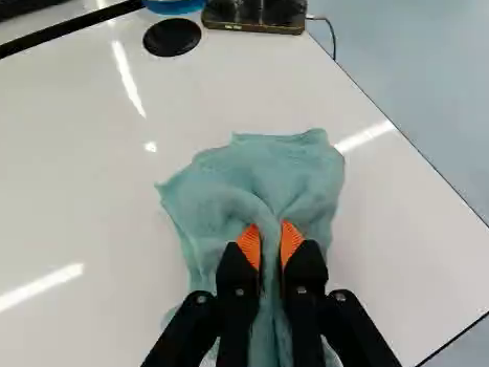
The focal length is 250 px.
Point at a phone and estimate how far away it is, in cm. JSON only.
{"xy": [234, 13], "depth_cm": 39.0}
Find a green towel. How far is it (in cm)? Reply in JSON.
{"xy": [262, 180], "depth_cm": 16.5}
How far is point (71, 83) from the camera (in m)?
0.348
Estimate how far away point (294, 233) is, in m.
0.145
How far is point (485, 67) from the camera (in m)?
1.456
